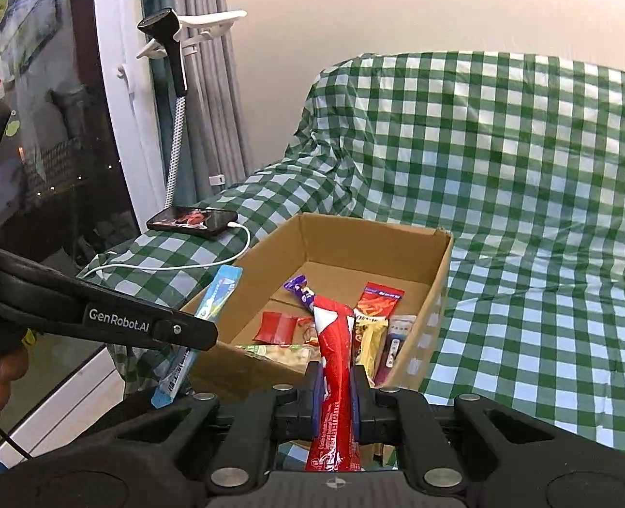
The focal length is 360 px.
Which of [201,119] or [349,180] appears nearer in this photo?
[349,180]

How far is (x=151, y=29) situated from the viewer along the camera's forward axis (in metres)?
0.738

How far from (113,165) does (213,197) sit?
2.476ft

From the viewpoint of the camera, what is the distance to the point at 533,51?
671mm

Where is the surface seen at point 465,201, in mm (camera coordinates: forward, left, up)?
(765, -344, 125)

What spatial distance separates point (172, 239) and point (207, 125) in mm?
577

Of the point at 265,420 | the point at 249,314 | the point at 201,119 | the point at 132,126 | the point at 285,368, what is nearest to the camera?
the point at 265,420

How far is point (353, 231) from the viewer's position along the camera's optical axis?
63.1 cm

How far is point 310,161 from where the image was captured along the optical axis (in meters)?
0.850

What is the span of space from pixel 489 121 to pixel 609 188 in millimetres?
310

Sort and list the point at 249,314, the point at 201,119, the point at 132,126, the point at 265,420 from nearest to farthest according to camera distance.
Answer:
the point at 265,420
the point at 249,314
the point at 201,119
the point at 132,126

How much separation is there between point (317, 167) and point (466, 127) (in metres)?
0.357

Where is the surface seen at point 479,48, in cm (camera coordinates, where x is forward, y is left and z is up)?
(74.7, -41.2, 53.8)

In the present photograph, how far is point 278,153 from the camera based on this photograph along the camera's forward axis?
49.47 inches

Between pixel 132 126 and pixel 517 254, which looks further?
pixel 132 126

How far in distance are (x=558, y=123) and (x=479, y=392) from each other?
60.3 centimetres

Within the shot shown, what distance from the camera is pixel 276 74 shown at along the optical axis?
1.105 m

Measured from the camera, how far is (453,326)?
54.5cm

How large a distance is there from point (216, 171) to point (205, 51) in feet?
1.344

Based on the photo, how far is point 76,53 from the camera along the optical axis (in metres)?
0.958

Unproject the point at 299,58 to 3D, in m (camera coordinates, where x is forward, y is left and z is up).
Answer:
(1.037, 0.051, 0.626)

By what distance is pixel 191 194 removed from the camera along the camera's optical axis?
1.075m
